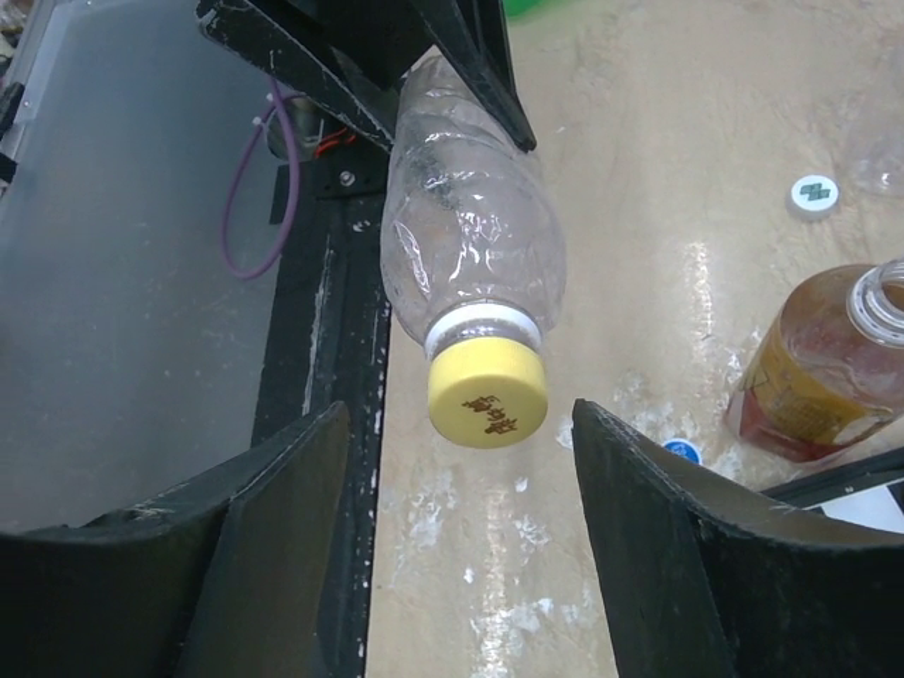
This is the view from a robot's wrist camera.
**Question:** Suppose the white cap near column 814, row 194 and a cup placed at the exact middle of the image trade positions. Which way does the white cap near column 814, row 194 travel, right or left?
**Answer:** Left.

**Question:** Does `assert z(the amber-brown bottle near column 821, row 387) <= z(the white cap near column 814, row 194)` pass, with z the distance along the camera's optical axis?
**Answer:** Yes.

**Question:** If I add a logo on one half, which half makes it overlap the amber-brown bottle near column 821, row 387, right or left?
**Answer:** Right.

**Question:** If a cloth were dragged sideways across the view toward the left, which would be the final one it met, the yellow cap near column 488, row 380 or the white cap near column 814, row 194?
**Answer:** The yellow cap.

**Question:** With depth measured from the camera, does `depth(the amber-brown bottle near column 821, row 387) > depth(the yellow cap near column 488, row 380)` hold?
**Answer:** Yes.

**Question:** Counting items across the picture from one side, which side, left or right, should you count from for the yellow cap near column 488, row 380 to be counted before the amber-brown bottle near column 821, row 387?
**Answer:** Left.

